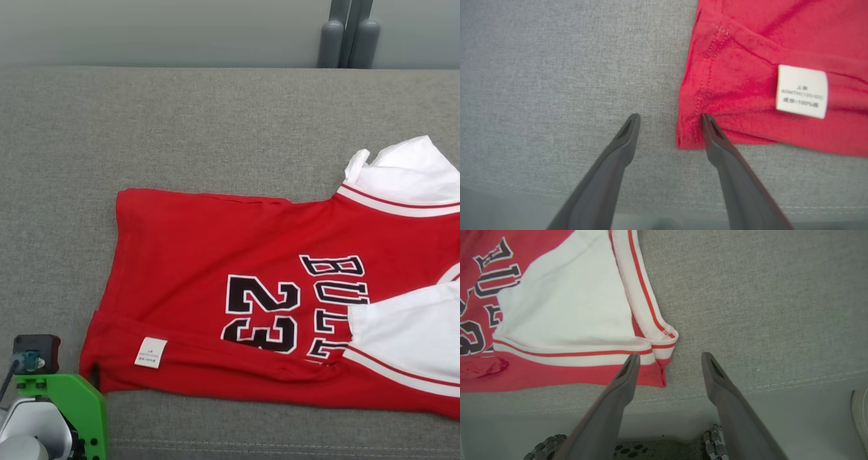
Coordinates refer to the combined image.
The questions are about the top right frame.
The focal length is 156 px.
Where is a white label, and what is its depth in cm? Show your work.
Position in the image: (801, 91)
Endpoints: (777, 88), (827, 95)
Size in the image = sqrt((827 - 777)**2 + (95 - 88)**2) = 50 px
True size ~ 3.0 cm
Distance from the camera = focal length * true size / size in the image = 156 * 3.0 / 50 = 9.4 cm
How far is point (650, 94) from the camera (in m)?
0.112
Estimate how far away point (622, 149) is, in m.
0.077
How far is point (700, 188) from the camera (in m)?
0.116
